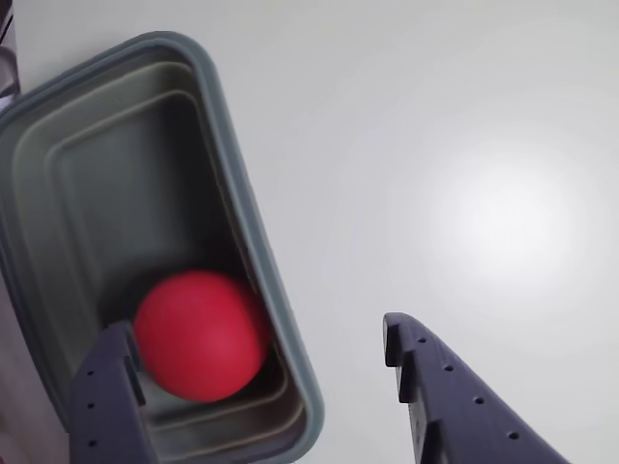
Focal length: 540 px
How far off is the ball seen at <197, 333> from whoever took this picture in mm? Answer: 204 mm
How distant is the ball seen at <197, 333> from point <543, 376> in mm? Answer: 179 mm
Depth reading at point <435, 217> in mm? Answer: 261 mm
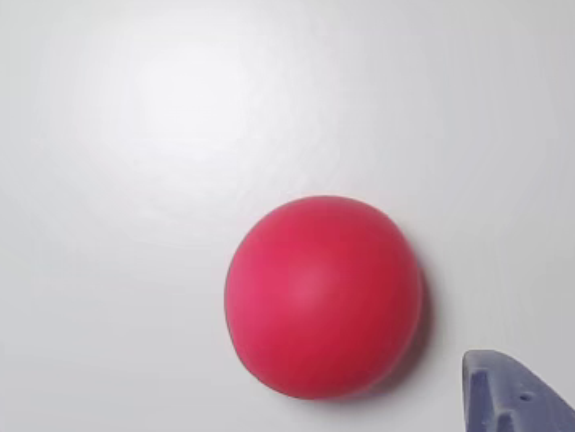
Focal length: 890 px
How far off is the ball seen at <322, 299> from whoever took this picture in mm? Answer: 234 mm
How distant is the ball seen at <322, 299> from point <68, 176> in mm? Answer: 123 mm
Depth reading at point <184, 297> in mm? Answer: 301 mm
